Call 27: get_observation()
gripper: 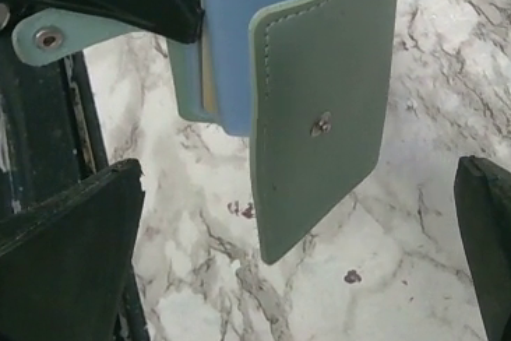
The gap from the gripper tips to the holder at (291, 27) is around 1.7 inches.
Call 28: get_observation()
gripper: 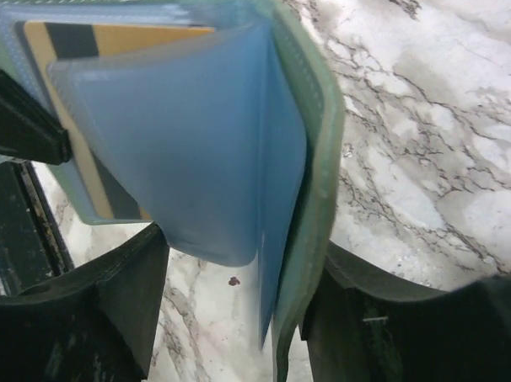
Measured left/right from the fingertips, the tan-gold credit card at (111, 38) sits 1.2 inches to the left.
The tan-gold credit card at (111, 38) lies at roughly 3.6 inches from the camera.
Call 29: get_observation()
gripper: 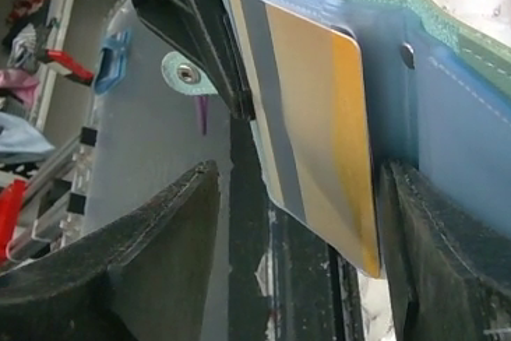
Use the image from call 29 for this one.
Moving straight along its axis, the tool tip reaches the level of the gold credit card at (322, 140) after 0.3 inches.
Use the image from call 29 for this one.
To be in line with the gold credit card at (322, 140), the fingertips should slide 0.2 inches to the right.
